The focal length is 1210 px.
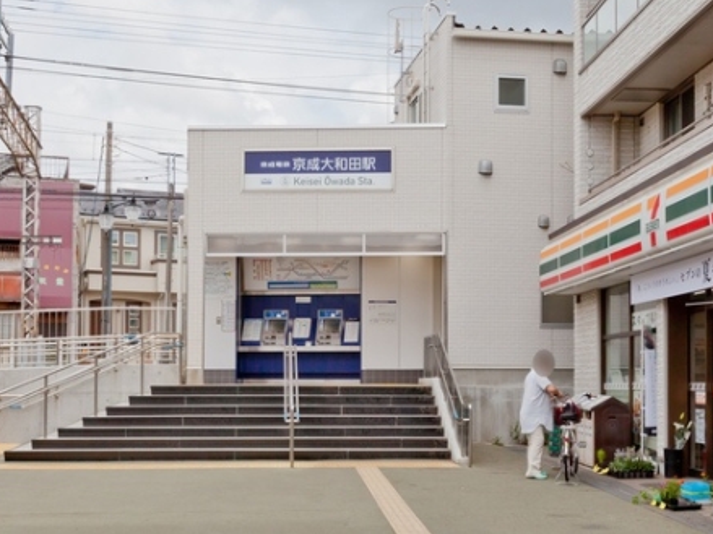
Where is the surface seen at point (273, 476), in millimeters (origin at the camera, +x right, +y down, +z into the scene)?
(-1084, 2742, 15791)

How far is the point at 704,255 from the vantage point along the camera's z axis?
1456 centimetres

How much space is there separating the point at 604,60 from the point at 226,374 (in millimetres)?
9506

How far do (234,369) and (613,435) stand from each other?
885 cm

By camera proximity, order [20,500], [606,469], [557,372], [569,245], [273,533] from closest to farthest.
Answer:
[273,533] < [20,500] < [606,469] < [569,245] < [557,372]

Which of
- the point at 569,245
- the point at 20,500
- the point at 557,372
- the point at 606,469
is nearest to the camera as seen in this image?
the point at 20,500

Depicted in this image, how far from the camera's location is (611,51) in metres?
18.5

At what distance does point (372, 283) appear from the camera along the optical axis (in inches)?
951

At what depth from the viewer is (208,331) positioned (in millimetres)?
23376

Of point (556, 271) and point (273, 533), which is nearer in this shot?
point (273, 533)

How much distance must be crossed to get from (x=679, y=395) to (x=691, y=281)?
179cm

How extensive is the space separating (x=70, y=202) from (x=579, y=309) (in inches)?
1110

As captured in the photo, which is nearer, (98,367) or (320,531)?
(320,531)

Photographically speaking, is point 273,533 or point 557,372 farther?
point 557,372

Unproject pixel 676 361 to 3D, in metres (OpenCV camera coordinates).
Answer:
(4.24, 1.25, 16.06)

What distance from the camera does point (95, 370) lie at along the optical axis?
2130cm

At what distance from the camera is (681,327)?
1618 centimetres

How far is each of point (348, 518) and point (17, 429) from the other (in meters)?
11.8

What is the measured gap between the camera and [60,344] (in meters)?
23.8

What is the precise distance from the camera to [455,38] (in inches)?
902

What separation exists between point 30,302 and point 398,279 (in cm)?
1897

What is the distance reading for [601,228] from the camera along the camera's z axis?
1735cm

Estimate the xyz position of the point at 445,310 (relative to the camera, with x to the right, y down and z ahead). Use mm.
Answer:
(1684, 827, 22793)
